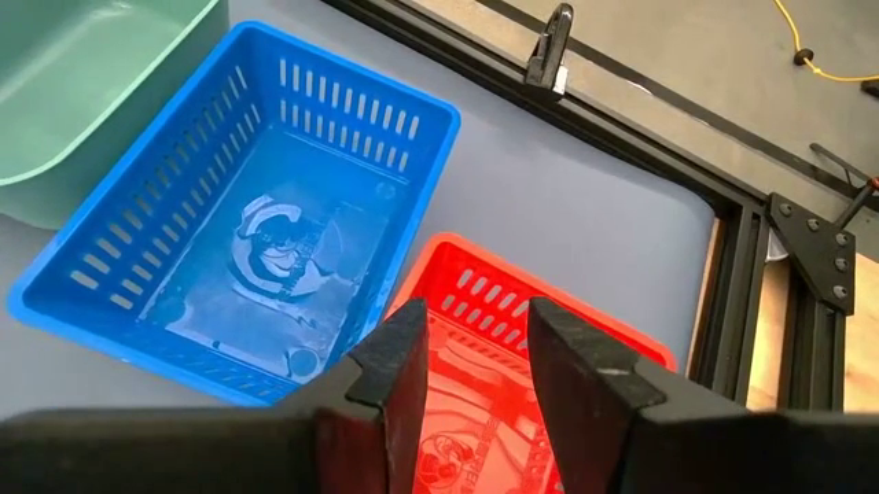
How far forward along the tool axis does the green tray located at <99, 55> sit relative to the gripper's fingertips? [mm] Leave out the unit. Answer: 166
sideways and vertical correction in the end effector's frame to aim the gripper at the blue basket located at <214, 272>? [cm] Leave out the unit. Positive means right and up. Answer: -11.7, -3.0
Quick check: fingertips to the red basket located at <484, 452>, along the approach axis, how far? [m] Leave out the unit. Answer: 0.062
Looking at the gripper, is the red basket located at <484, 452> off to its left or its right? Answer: right
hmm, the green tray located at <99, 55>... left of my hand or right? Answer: left
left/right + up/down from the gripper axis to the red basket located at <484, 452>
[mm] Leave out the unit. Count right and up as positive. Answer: 10, -104
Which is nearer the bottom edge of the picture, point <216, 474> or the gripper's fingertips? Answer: point <216, 474>
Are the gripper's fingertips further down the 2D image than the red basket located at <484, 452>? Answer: no
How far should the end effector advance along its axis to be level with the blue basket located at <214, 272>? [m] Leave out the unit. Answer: 0.097
